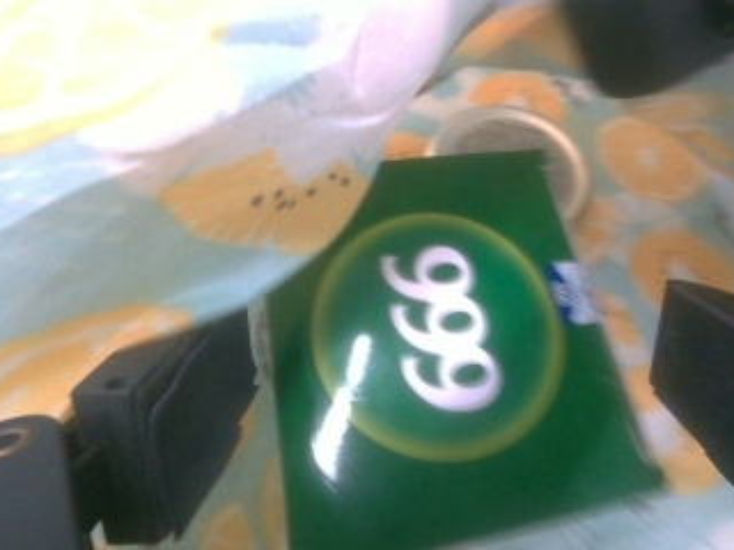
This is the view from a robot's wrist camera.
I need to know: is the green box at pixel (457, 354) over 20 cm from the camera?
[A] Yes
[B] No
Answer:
[B]
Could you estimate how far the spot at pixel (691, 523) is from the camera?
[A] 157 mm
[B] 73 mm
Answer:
[A]
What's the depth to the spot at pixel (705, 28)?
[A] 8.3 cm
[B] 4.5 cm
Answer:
[A]
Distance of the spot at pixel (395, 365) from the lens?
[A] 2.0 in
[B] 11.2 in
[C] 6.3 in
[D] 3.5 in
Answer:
[D]
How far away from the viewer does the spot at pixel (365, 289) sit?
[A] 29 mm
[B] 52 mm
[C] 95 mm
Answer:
[C]
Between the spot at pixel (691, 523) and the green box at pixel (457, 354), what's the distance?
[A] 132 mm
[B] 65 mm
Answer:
[A]
